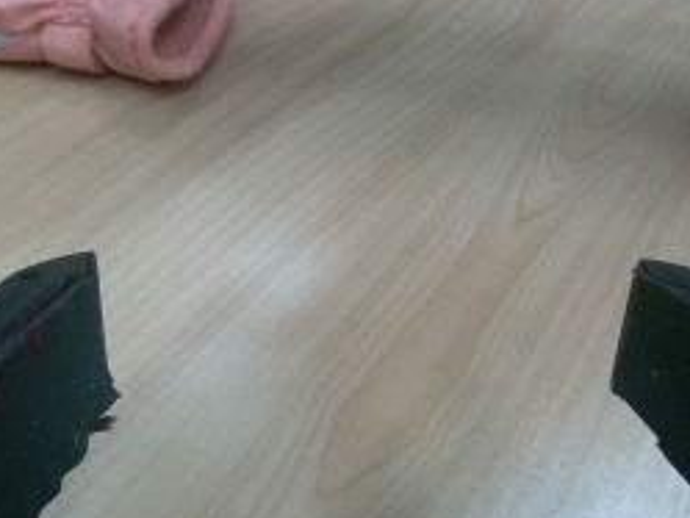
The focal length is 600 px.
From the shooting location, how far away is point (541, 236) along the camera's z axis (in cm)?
22.6

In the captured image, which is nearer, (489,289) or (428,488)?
(428,488)

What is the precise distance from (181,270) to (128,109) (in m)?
0.095

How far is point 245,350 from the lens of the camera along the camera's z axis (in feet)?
0.596

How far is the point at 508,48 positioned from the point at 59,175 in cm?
22.5

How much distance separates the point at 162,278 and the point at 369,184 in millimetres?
88

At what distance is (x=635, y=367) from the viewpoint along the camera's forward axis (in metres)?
0.094

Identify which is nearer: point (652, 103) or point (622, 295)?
point (622, 295)

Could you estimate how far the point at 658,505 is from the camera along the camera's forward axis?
16.3 cm

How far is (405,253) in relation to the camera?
8.43 inches

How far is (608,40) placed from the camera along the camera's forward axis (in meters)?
0.328

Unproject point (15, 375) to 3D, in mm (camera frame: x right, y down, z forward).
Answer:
(-39, 14, 69)

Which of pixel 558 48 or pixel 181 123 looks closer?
pixel 181 123

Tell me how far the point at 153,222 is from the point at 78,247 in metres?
0.027

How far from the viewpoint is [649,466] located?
17.0 cm

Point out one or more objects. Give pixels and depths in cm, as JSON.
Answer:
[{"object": "pink cuff", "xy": [134, 18], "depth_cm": 23.1}]

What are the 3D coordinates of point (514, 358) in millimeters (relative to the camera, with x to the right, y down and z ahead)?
(52, 31, 189)

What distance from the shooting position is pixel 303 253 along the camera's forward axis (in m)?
0.210
